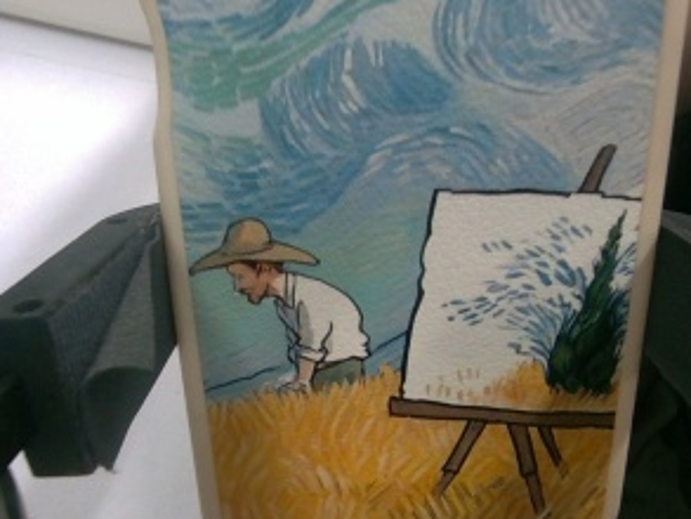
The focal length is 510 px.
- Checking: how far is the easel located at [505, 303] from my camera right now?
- About 8.0 cm
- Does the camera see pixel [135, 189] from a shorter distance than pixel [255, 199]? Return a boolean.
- False
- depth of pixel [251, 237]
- About 8.0 cm
